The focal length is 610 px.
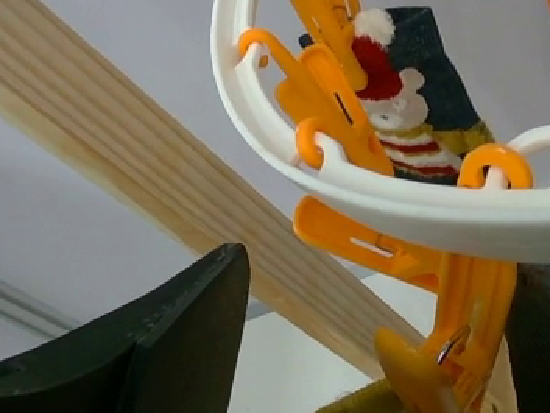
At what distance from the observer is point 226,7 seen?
0.628 ft

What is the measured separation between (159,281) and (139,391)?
0.736 m

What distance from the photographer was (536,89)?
0.516m

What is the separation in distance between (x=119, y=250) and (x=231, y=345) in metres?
0.655

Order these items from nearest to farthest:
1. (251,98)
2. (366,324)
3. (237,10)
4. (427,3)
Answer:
1. (251,98)
2. (237,10)
3. (366,324)
4. (427,3)

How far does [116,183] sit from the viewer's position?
258 millimetres

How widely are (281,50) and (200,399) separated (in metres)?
0.112

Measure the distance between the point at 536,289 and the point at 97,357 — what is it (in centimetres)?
7.5

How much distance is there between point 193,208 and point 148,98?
5.2cm

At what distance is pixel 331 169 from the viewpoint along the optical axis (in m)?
0.130

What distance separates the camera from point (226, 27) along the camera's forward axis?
0.611 ft

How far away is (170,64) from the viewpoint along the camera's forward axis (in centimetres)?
54.7

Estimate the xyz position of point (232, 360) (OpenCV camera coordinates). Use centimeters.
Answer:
(-0.9, 3.4, 14.0)

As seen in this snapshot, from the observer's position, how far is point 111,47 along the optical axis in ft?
1.768

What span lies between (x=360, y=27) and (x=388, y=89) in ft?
0.085

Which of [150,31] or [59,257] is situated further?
[59,257]

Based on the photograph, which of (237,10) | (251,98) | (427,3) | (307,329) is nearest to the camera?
(251,98)

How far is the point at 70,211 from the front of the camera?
0.718 meters

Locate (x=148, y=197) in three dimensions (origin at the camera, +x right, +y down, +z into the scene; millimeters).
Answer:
(-52, -4, 264)

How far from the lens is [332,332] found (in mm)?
341

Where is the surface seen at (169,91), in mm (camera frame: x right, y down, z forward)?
(-95, -106, 571)

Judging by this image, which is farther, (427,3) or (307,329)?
(427,3)

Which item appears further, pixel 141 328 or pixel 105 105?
pixel 105 105
